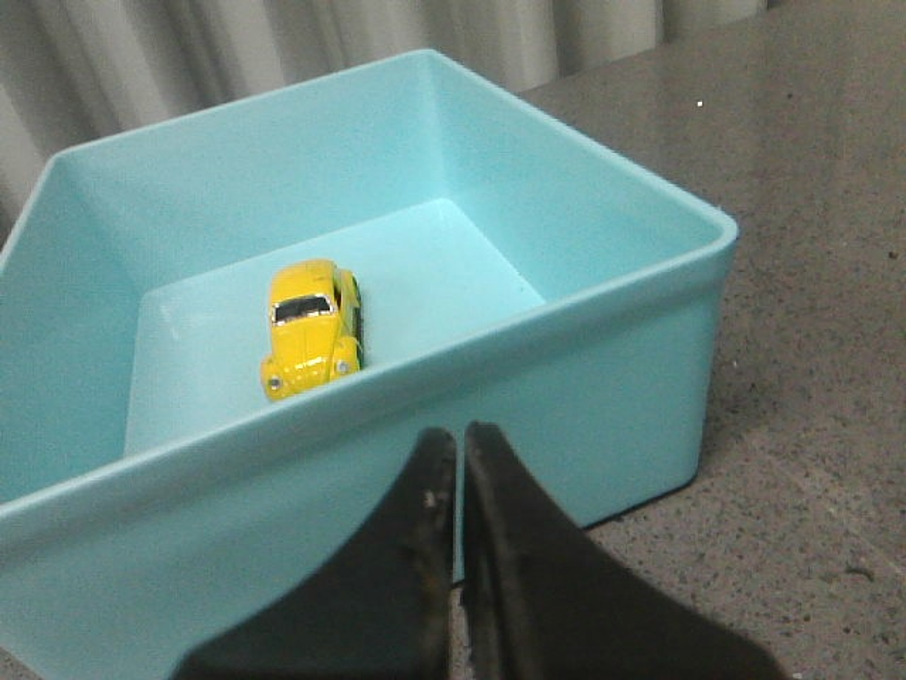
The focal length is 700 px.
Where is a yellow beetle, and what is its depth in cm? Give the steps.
Location: (316, 303)
Edge pixels: (271, 329), (361, 329)
Apparent size = 361 − 271 = 90 px
Real size ≈ 4.5 cm
Distance = focal length × real size / apparent size = 700 × 4.5 / 90 = 35.0 cm
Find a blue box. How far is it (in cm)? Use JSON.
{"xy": [542, 279], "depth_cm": 35.1}
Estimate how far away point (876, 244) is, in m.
0.356
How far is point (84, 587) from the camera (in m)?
0.179
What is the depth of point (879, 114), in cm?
48.3
